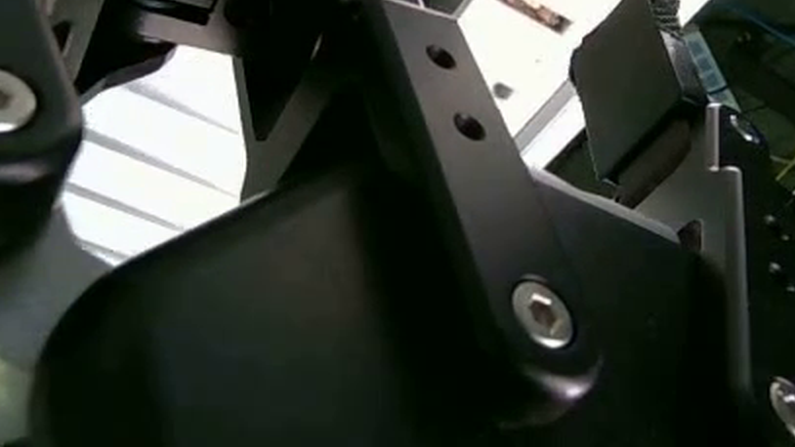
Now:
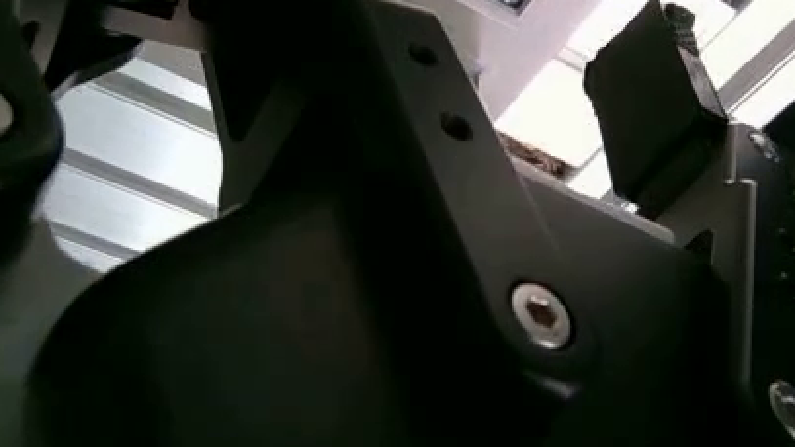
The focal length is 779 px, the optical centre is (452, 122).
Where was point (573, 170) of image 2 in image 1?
[568, 25]
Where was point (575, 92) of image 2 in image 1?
out of view
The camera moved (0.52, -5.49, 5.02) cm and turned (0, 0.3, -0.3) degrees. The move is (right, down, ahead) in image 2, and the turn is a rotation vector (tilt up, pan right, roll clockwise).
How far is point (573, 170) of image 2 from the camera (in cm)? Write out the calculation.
Same point in image 1: (568, 25)
Lens distortion: small
With the camera's turn undone = (568, 25) rotated by (0, -0.3, 0.3) degrees = (564, 26)
Disparity in y = 26 - 170 = -144 px
Pixels from centre = 26 - 122 = -96 px
Depth = (focal length · move down - pixels from centre · move ahead) / disparity = (779 · (-5.49) - (-96) · 5.02) / (-144) = (-4276.71 - (-481.92)) / (-144) = -3794.79 / (-144) = 26.4 cm
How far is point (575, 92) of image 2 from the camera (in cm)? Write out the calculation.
Same point in image 1: out of view, so can't triangulate
Depth by eye ≈ 23.4 cm
